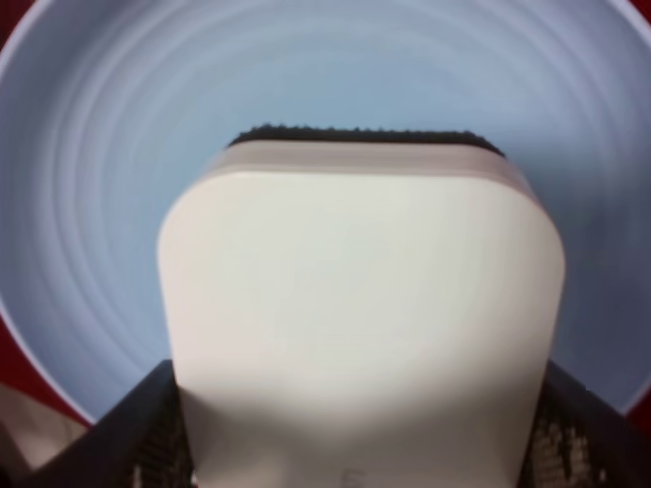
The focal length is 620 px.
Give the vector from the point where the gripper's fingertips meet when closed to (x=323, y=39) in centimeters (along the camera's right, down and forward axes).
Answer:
(-0.4, -8.8, 5.6)

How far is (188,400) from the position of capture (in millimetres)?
114

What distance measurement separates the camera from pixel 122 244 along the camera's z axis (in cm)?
21.9

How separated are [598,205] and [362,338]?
123 mm

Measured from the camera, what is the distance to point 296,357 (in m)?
0.108

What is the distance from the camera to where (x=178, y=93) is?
188 mm

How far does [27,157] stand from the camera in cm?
19.2

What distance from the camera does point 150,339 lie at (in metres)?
0.241

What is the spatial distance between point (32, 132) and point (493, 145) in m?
0.139

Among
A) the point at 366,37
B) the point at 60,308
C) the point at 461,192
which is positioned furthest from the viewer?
the point at 60,308

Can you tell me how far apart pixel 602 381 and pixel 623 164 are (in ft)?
0.259

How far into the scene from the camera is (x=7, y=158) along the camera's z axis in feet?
0.614

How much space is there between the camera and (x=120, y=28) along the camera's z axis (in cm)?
17.3

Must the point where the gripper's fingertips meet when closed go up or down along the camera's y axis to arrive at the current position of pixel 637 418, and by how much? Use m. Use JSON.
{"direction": "down", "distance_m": 0.039}

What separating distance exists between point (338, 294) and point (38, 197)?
0.464 feet

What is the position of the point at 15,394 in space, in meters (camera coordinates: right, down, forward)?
(-0.136, 0.066, 0.273)

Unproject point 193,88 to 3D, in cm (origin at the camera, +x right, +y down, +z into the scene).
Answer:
(-4.0, -4.7, 18.7)

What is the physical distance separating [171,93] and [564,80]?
11.4 cm

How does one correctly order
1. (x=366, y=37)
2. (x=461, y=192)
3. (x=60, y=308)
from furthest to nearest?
1. (x=60, y=308)
2. (x=366, y=37)
3. (x=461, y=192)

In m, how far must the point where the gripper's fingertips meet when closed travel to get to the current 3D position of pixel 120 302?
0.138

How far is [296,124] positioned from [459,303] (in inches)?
4.24

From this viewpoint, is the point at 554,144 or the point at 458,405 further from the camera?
the point at 554,144

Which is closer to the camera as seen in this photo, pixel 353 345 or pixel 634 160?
pixel 353 345

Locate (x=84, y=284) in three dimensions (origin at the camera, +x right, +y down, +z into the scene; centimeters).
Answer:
(-8.8, 1.4, 22.5)

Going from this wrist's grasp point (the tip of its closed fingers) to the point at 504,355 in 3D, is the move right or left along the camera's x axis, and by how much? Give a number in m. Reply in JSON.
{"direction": "right", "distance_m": 0.027}

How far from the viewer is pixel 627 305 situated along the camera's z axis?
205mm

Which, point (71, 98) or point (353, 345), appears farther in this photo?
point (71, 98)
